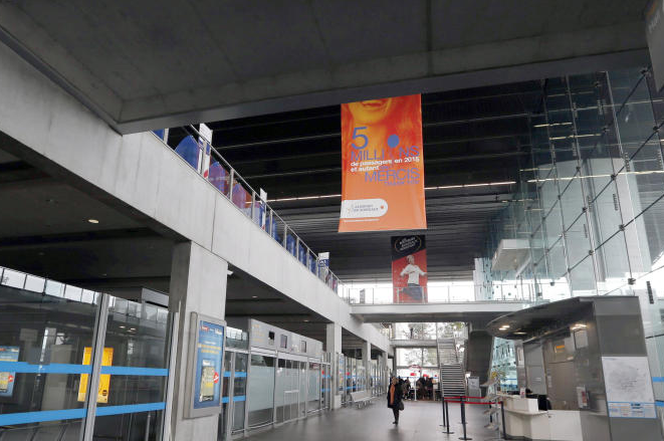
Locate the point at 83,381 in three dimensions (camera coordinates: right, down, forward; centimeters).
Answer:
(-334, 216, 564)

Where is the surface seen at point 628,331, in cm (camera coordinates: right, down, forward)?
(586, 223, 926)

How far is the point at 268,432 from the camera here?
11556mm

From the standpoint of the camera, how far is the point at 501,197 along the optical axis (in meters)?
22.2

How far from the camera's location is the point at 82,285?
1486 centimetres

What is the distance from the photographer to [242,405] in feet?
35.6

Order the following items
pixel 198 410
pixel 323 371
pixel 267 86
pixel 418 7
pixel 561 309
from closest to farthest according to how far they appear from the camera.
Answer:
pixel 418 7 < pixel 267 86 < pixel 198 410 < pixel 561 309 < pixel 323 371

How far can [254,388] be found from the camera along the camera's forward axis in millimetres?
11462

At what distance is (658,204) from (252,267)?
29.9 feet

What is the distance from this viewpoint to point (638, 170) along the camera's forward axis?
10.6m

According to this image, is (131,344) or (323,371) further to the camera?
(323,371)

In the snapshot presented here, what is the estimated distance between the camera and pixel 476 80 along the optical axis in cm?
558

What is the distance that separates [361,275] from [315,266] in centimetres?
1956

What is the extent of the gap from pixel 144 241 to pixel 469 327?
2522cm

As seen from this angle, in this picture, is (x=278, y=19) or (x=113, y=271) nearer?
(x=278, y=19)

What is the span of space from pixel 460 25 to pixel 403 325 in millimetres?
42141

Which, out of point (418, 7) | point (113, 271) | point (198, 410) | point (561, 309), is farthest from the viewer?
point (113, 271)

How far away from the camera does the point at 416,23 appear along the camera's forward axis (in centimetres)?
505

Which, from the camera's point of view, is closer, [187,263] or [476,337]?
[187,263]

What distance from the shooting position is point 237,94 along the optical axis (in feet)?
19.3

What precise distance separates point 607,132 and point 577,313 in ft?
15.8

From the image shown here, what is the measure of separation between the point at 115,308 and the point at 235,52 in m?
4.09

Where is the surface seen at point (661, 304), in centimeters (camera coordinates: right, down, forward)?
(671, 177, 962)
